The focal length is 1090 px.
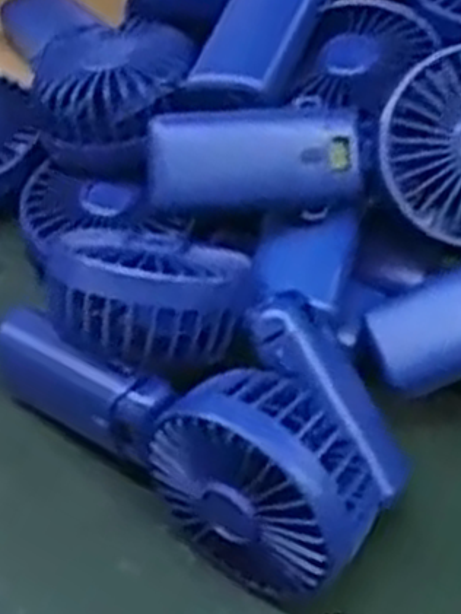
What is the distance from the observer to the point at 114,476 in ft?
1.64

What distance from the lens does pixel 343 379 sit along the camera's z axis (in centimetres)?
45.5

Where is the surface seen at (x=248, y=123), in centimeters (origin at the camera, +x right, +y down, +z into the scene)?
(0.8, -7.9, 47.5)

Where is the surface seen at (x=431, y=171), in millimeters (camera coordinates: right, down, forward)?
(86, -59, 486)

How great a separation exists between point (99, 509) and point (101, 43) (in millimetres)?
233

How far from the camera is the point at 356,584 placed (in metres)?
0.45

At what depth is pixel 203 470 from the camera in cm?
41.9

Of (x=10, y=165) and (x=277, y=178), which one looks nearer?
(x=277, y=178)

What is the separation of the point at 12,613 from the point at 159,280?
6.35 inches

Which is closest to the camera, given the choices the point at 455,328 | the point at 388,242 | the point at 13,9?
the point at 455,328

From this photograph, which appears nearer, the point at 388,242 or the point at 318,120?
the point at 318,120

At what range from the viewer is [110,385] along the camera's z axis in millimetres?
451

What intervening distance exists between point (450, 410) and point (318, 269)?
89 millimetres

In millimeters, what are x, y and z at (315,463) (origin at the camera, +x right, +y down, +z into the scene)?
(30, 56, 397)

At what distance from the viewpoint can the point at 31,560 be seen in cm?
47.6

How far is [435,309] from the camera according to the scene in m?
0.48

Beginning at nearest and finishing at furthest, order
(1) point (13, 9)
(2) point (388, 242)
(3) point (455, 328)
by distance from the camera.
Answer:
1. (3) point (455, 328)
2. (2) point (388, 242)
3. (1) point (13, 9)

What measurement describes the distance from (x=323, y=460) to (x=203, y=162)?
14.7 cm

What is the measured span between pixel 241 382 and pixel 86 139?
0.565 feet

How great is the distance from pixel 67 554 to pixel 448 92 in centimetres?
26.1

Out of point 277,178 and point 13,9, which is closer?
point 277,178

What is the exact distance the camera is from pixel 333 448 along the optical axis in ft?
1.32

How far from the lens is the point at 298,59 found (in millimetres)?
531
